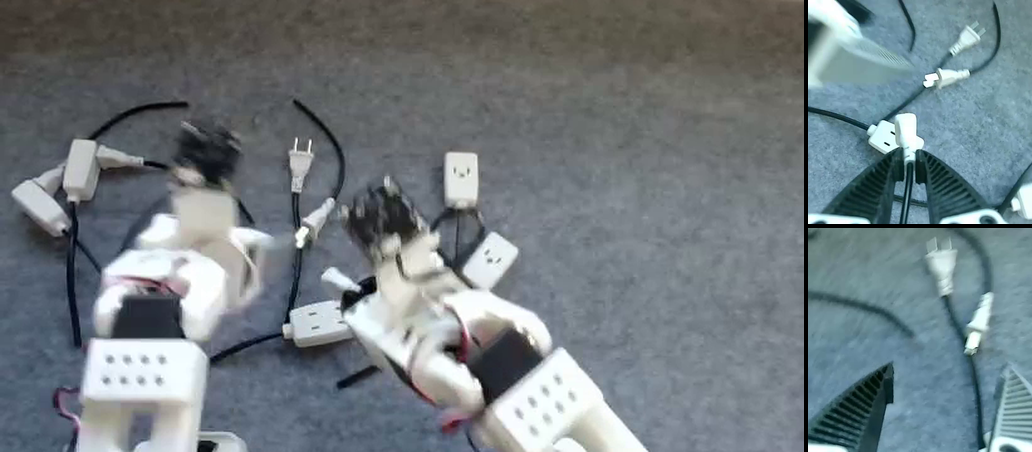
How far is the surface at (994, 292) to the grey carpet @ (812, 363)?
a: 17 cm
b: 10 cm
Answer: a
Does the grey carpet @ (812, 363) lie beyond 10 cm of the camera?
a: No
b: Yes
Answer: b
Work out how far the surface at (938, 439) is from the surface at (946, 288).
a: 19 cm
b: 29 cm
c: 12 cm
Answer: c
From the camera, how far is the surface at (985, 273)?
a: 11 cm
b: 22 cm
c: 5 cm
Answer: b
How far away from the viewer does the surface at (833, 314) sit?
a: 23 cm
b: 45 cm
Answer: a
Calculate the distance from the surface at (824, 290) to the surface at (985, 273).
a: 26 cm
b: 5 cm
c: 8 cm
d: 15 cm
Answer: d
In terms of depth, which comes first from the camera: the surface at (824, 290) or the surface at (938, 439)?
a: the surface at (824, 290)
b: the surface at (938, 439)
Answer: b
